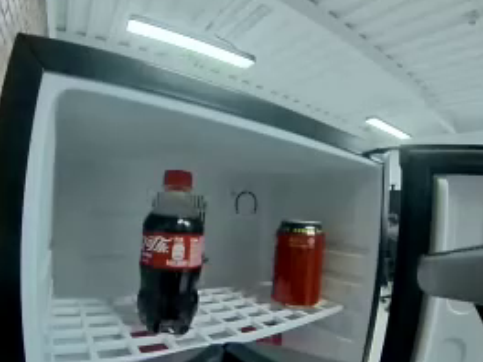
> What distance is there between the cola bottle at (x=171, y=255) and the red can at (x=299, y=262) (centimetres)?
~17.1 cm
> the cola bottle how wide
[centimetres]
~5.8 cm
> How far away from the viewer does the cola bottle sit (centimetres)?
~24.2 cm
